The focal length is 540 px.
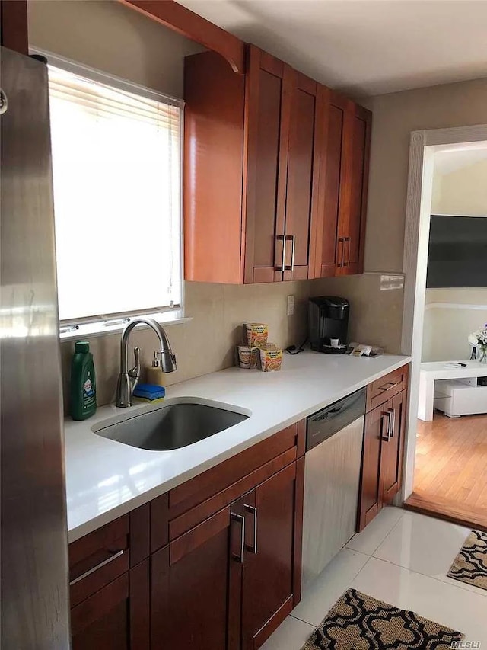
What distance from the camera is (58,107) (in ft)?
5.88

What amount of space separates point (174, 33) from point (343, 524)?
232 centimetres

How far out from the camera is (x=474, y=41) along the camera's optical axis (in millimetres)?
2336

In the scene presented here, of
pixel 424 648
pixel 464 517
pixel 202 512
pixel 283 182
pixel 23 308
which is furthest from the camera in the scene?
pixel 464 517

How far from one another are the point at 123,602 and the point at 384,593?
150cm

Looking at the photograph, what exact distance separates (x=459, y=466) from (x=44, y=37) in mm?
3542

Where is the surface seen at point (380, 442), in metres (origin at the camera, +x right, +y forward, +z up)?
(0.73, 2.90, -0.63)

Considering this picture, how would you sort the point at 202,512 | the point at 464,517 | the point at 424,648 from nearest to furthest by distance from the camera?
the point at 202,512
the point at 424,648
the point at 464,517

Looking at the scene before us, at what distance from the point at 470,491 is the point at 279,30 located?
2840 millimetres

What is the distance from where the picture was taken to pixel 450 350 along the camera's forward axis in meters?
5.51

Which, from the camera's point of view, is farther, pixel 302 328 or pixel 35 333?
pixel 302 328

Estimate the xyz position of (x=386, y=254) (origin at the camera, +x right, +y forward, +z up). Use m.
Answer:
(0.85, 3.22, 0.42)

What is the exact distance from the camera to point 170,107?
2258mm

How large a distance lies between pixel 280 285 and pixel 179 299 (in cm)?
88

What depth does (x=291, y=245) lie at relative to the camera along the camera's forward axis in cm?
256

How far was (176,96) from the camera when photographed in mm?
2275

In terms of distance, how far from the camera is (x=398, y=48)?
2418mm

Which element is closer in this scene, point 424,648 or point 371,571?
point 424,648

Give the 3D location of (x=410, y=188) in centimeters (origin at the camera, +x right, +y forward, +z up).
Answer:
(95, 308, 78)

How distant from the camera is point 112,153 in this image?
2031 mm

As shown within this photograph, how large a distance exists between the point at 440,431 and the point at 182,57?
3.61m

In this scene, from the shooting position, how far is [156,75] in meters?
2.17

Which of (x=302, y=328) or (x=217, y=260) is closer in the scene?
(x=217, y=260)
